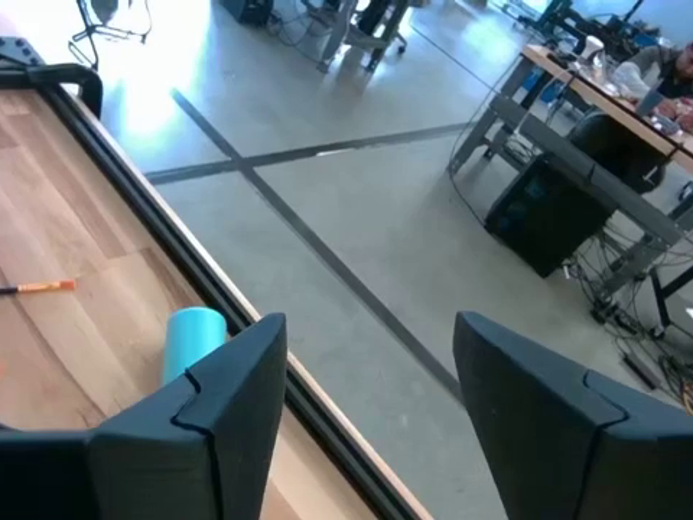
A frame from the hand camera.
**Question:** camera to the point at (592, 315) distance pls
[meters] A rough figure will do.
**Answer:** 2.48

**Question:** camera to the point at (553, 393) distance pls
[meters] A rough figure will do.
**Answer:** 0.07

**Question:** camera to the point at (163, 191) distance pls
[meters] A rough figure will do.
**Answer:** 1.76

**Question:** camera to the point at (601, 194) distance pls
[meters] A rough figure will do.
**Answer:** 2.26

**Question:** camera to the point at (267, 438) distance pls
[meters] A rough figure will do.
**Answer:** 0.09

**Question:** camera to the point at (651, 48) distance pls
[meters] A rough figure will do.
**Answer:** 2.75

